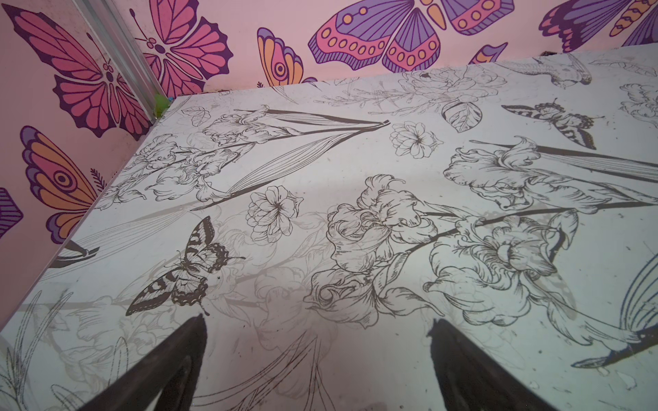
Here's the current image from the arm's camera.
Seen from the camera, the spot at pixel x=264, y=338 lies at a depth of 15 centimetres.
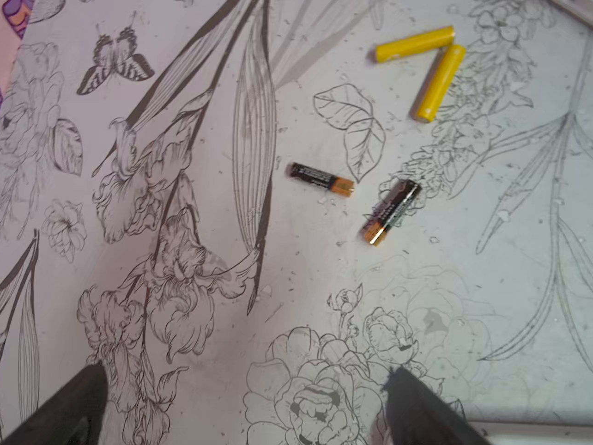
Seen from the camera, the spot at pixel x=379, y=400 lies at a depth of 21 centimetres.
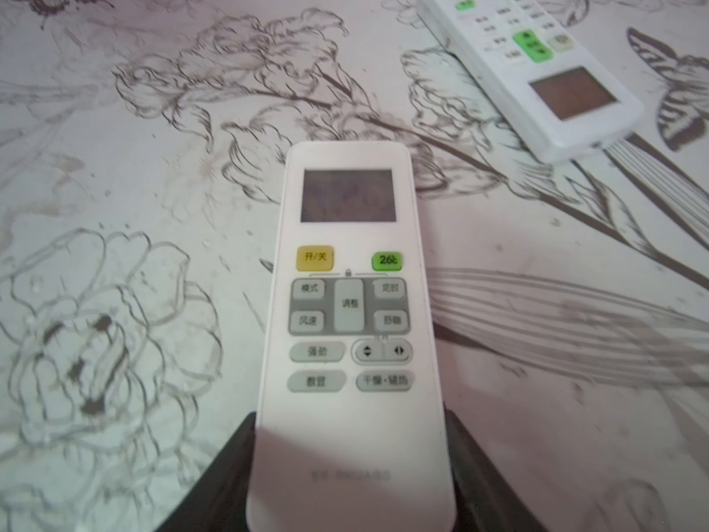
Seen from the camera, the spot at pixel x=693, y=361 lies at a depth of 12 centimetres.
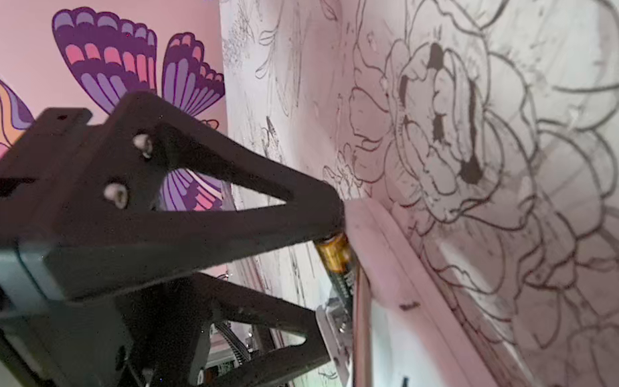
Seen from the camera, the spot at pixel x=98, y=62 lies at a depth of 49 centimetres.
